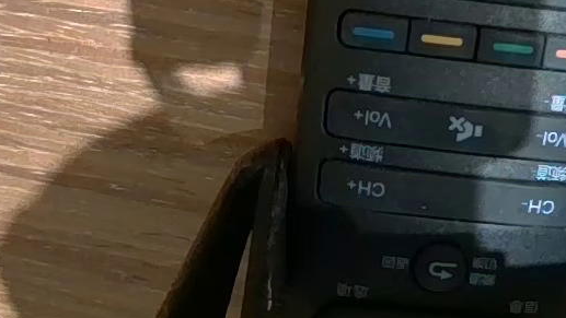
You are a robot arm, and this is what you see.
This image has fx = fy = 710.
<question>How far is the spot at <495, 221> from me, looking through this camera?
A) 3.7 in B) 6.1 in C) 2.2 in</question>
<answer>A</answer>
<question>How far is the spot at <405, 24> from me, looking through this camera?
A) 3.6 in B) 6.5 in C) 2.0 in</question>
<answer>A</answer>
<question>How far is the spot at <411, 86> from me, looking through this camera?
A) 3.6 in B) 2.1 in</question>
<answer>A</answer>
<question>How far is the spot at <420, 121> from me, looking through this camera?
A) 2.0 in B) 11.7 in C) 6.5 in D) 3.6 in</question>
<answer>D</answer>
